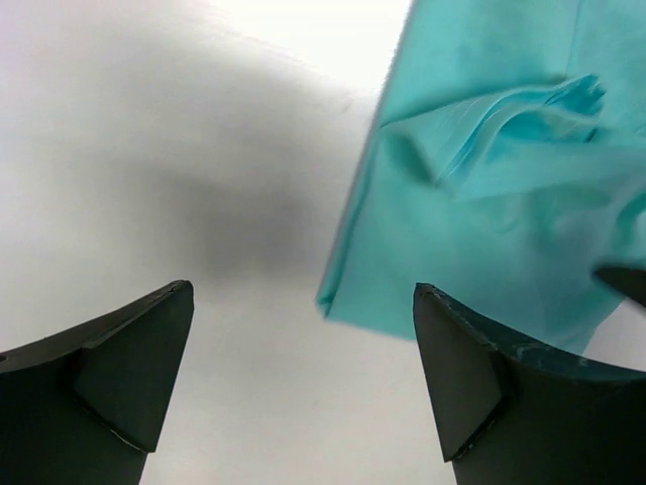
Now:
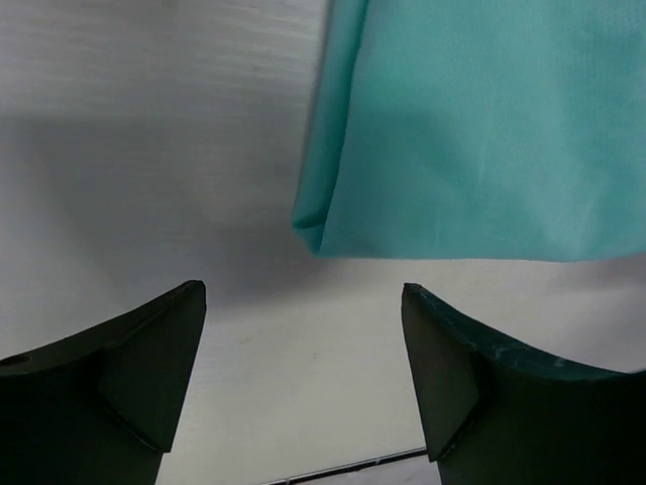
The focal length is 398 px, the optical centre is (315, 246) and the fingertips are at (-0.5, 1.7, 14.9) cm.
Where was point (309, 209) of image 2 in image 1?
[326, 292]
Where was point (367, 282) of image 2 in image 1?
[360, 352]
